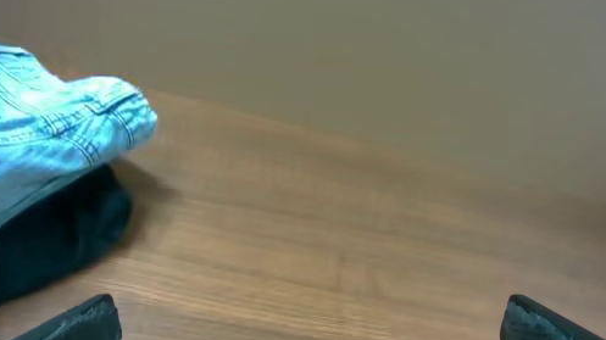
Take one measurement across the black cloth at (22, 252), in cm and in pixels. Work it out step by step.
Physical size ≈ 4.7 cm
Opposite edges: (6, 224), (41, 286)
Size in pixels = √((41 - 6)² + (286 - 224)²) = 71 px
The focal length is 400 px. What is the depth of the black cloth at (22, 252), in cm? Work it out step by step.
Distance from the camera = focal length × physical size / size in pixels = 400 × 4.7 / 71 = 26.5 cm
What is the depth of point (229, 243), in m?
0.358
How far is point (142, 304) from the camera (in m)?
0.280
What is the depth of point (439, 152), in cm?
64.1
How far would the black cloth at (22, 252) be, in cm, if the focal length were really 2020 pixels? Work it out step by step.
Distance from the camera = focal length × physical size / size in pixels = 2020 × 4.7 / 71 = 133.7 cm
